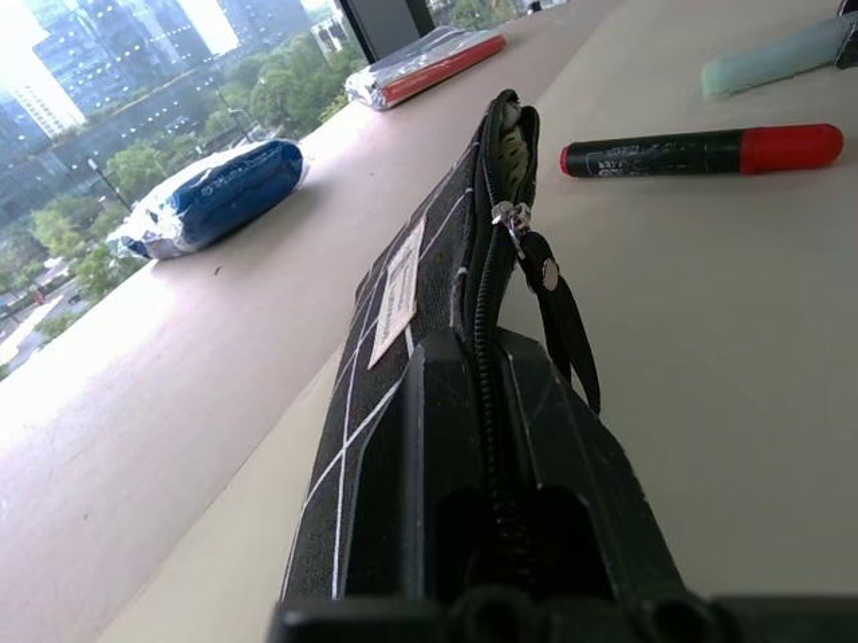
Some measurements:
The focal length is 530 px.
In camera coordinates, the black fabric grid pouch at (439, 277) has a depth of 12.2 centimetres.
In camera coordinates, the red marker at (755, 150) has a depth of 20.8 centimetres.
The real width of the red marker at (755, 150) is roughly 1.7 centimetres.
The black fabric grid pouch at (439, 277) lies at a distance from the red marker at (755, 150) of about 16.5 centimetres.
